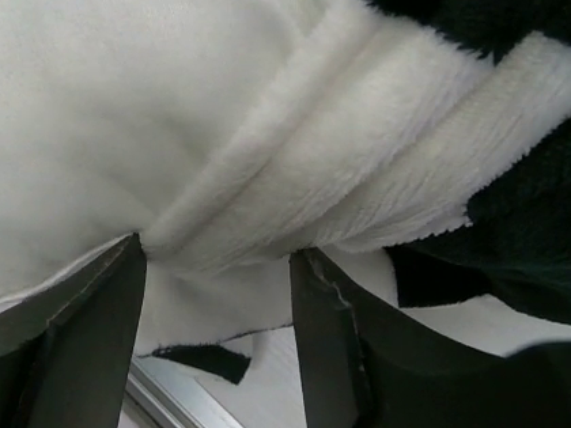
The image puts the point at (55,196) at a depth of 135 mm.
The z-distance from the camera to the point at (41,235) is 140 mm.
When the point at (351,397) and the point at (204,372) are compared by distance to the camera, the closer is the point at (351,397).
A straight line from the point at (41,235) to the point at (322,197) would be 79 mm long.
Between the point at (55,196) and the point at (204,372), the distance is 186 mm.
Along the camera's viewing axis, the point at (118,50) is 115 mm out.
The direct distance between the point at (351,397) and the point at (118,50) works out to 87 mm.
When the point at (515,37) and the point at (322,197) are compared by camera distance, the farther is the point at (322,197).
